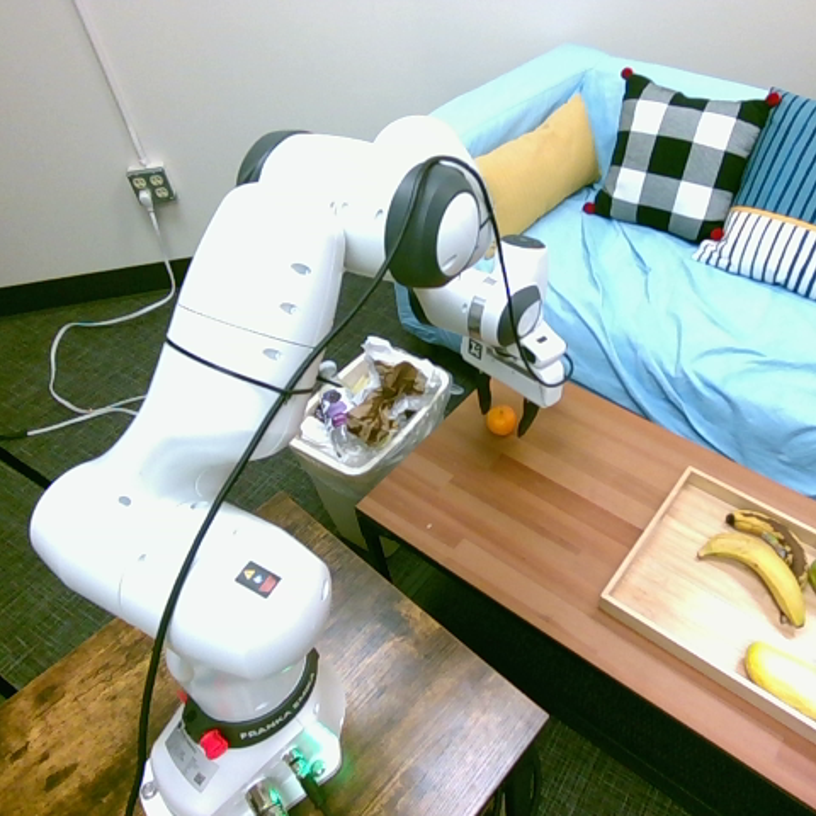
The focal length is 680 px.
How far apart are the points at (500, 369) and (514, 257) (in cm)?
22.4
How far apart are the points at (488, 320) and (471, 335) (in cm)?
4.4
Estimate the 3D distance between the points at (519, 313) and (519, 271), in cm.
6.8
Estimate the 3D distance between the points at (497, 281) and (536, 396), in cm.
22.7
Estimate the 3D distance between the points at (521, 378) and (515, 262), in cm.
21.3
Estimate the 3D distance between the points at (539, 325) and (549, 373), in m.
0.077
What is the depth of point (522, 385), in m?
1.117
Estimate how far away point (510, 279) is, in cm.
95.8
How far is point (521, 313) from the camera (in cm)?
94.4
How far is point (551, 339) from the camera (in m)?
1.077
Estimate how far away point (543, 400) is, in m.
1.097
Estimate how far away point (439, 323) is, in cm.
98.3
